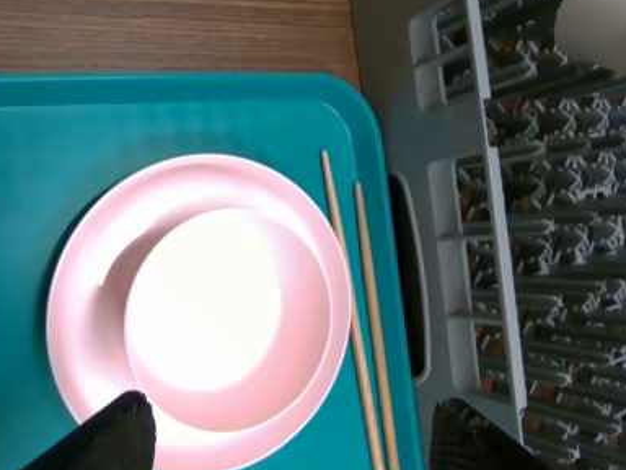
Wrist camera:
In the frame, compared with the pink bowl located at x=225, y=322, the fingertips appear lower.
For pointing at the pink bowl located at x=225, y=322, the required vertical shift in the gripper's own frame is down.
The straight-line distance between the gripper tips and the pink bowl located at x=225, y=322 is 24 cm.
